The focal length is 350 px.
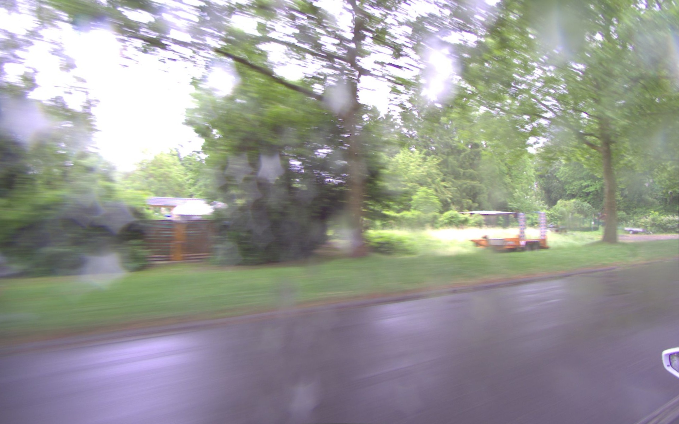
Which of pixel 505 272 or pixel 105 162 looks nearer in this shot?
pixel 505 272

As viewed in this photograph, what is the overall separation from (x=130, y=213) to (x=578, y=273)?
56.0ft

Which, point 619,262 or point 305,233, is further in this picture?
point 305,233

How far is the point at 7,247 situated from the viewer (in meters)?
2.04

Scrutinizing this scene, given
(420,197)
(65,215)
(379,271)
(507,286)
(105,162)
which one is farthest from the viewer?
(420,197)

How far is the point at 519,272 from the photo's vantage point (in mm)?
8353

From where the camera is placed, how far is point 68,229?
1434 centimetres

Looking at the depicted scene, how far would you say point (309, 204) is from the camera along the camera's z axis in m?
17.2

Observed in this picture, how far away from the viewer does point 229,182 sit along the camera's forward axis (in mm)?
16554

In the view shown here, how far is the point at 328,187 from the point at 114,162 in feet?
60.2

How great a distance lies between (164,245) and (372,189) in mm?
10542

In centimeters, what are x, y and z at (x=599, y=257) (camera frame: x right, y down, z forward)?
(783, 127, 1061)

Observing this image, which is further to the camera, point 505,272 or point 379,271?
point 505,272

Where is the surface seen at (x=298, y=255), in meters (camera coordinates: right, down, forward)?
(-2.34, 2.09, 18.56)

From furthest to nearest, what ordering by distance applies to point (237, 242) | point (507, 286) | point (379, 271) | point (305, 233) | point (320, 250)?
point (320, 250) > point (305, 233) > point (237, 242) > point (507, 286) > point (379, 271)

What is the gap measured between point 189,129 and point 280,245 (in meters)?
7.45

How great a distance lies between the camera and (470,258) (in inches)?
360

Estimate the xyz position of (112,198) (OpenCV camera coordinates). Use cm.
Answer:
(-996, -67, 1510)

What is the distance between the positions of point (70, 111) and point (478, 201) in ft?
182

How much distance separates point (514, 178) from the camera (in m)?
58.1

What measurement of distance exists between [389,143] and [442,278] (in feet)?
34.7

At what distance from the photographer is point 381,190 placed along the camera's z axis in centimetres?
1813

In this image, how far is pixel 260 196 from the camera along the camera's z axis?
17.8 meters
